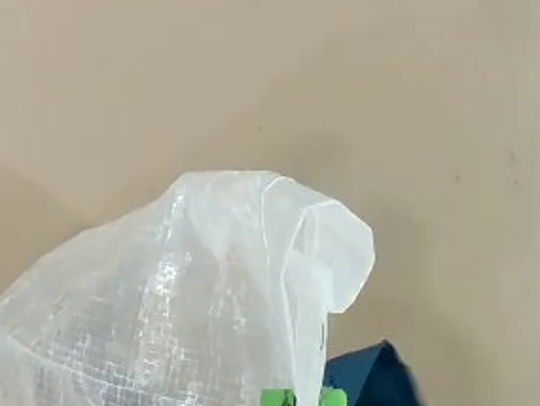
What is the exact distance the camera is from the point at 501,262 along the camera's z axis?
0.56 metres

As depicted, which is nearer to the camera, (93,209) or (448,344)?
(93,209)

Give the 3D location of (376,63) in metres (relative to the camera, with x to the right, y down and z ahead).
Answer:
(0.076, -0.101, 0.489)

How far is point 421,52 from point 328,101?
0.10 m

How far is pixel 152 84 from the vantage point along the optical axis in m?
0.40

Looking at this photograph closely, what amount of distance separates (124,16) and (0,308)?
0.587 feet

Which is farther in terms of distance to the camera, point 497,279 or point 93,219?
point 497,279

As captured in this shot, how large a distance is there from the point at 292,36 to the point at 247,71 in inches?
1.71

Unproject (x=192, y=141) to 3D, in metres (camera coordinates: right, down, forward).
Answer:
(-0.047, -0.037, 0.409)

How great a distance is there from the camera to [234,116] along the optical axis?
424 millimetres

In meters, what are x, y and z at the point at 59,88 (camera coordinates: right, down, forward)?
(-0.116, -0.063, 0.366)

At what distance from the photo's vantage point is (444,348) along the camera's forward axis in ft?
1.70

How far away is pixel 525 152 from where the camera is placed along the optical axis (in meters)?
0.58

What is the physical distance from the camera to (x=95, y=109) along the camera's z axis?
1.239 ft

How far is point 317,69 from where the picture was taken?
45.9cm

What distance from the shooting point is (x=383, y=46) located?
492 millimetres

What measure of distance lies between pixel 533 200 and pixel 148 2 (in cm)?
38.0

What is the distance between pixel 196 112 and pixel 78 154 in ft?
0.26

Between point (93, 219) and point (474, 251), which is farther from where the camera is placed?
point (474, 251)

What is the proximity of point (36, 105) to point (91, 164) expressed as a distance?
1.77 inches

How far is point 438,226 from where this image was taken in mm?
519
